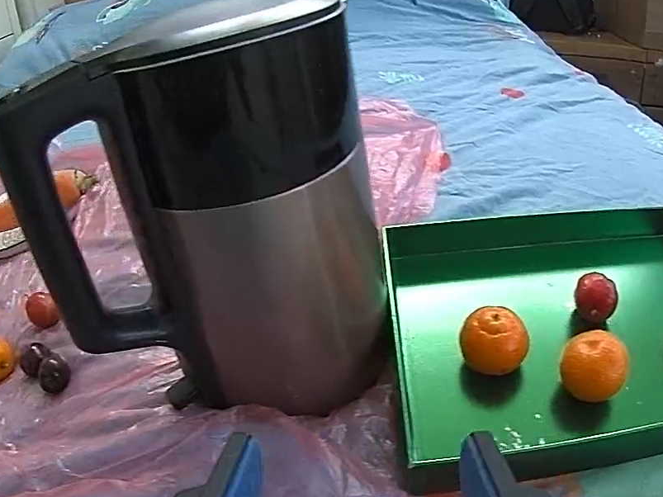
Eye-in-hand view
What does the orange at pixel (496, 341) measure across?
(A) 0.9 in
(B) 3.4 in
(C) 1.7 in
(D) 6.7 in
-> C
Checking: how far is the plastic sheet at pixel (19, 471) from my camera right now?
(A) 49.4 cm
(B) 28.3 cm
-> B
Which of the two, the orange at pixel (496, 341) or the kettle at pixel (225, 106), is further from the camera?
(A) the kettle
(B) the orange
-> B
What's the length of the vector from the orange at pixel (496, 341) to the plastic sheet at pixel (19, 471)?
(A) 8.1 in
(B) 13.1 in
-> B
